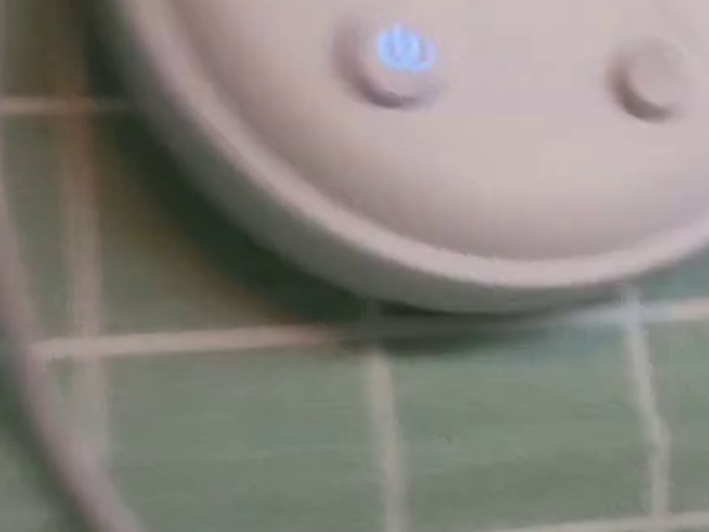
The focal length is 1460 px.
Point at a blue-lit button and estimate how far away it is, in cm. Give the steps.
Location: (390, 52)
Opposite edges: (344, 64), (442, 64)
Apparent span = 442 - 344 = 98 px
Actual span ≈ 1.5 cm
Depth = focal length * actual span / apparent span = 1460 * 1.5 / 98 = 22.3 cm
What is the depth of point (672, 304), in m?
0.272
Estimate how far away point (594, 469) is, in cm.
26.6
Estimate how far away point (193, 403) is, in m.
0.251
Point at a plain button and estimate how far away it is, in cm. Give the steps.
Location: (649, 64)
Opposite edges: (643, 42), (660, 118)
Apparent span = sqrt((660 - 643)^2 + (118 - 42)^2) = 78 px
Actual span ≈ 1.3 cm
Depth = focal length * actual span / apparent span = 1460 * 1.3 / 78 = 24.3 cm
